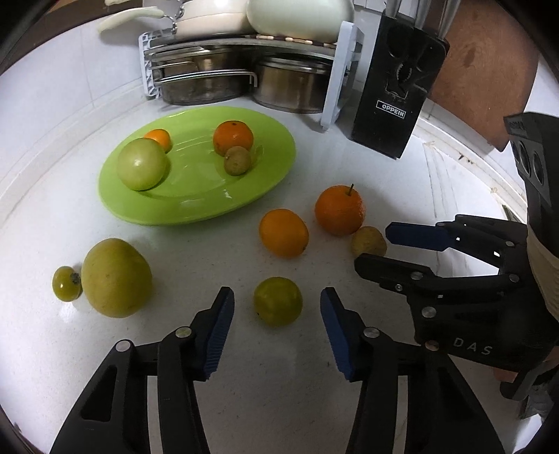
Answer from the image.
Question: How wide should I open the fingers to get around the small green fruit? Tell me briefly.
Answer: Somewhere near 2.8 centimeters.

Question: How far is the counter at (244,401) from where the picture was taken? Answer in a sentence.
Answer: It's roughly 9.9 centimeters from the lens.

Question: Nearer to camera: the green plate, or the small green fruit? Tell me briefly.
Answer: Closer: the small green fruit

